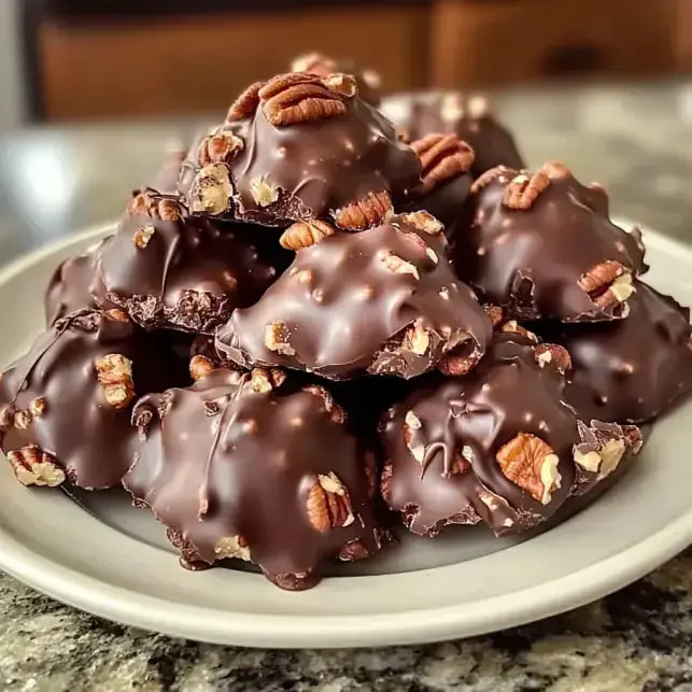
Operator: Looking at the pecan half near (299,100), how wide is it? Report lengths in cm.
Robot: Just about 1.4 cm.
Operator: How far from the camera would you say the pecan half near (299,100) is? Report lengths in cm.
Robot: Depth: 46.2 cm.
